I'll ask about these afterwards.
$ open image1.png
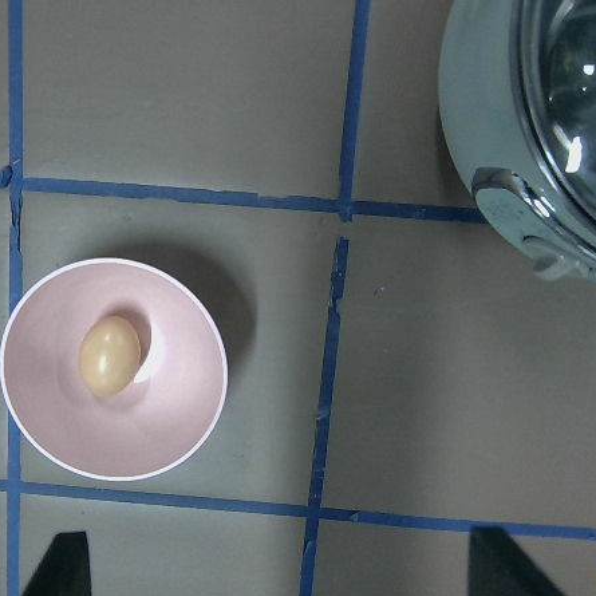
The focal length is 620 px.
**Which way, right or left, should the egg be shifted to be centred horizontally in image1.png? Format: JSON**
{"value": "right"}

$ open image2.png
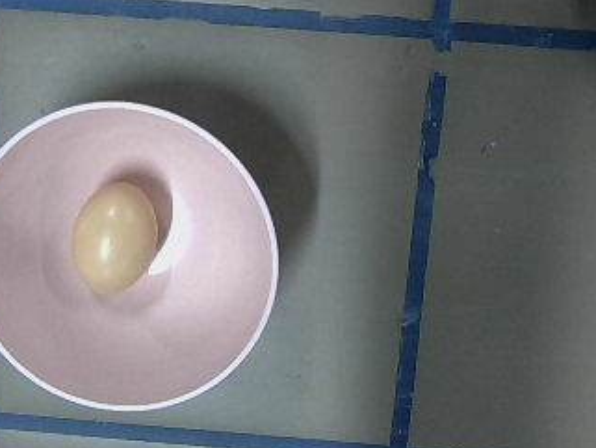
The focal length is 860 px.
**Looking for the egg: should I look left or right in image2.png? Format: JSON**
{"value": "left"}

